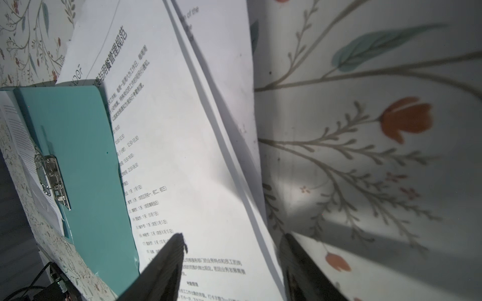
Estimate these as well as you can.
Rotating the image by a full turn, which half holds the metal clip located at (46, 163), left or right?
Left
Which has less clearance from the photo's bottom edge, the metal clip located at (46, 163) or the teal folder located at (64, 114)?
The metal clip
